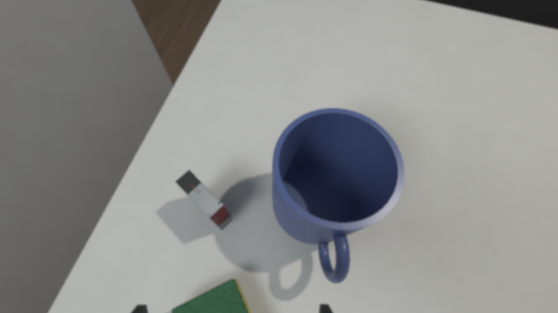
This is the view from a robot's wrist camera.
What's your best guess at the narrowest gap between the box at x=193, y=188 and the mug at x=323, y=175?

4.3 cm

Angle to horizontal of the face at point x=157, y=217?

0 deg

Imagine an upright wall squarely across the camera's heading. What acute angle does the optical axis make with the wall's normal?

66 deg

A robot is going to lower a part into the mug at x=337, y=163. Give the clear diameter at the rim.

8.5 cm

